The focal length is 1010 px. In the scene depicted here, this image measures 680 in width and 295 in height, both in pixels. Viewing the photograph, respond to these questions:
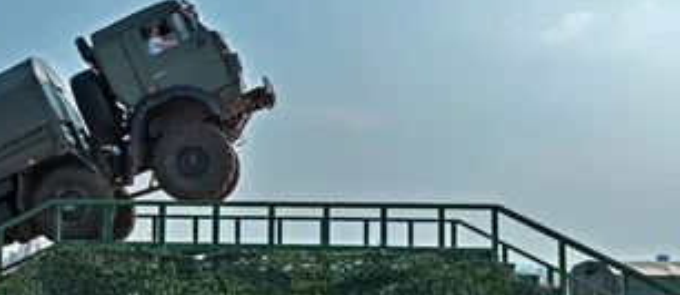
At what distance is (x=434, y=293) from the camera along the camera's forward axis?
12268 mm

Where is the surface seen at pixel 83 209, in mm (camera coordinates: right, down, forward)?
(-3581, 863, 13788)

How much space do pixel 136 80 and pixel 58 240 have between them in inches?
109

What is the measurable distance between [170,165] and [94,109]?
159 centimetres

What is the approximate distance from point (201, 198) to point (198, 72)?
6.05 ft

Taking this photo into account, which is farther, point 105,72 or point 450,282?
point 105,72

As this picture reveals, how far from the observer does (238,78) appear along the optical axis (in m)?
14.7

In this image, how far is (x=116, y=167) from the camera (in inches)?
592

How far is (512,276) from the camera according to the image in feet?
41.4

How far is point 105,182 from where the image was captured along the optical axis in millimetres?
14034

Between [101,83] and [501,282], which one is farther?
[101,83]

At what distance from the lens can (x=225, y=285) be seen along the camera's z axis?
1231 centimetres

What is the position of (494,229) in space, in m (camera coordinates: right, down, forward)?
(1.96, 1.06, 13.09)

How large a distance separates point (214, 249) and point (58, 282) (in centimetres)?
201

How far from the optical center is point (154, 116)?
14561 millimetres

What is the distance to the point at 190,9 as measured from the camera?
1481 cm

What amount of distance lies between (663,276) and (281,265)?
20636mm

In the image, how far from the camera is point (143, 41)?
1453cm

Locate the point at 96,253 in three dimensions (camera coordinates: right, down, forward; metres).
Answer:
(-3.11, 1.36, 12.64)

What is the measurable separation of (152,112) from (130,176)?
1130mm
